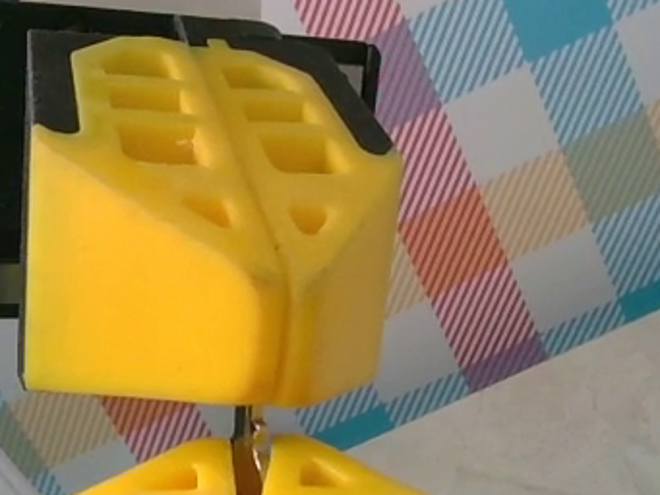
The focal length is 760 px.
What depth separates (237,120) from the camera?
10.4 centimetres

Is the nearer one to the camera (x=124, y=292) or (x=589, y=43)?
(x=124, y=292)

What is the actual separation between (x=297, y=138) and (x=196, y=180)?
2.1cm

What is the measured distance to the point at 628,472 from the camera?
1.927 feet

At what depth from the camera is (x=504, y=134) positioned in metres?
0.746

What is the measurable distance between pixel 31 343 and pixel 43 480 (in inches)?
30.67

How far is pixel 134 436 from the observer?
0.786 meters

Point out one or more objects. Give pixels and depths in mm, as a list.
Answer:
- key (248, 466): 84 mm

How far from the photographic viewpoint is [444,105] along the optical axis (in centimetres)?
72.8

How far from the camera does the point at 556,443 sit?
64.4cm

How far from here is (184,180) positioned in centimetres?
8.8

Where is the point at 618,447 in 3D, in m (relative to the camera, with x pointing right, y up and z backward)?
(0.214, -0.150, -0.613)

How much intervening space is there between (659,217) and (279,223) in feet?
2.567

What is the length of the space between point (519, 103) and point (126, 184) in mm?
698

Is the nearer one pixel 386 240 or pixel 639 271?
pixel 386 240

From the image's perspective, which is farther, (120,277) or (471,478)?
(471,478)

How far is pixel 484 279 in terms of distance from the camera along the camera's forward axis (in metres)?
0.788

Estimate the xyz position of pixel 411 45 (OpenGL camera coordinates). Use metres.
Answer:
(0.074, 0.187, -0.707)
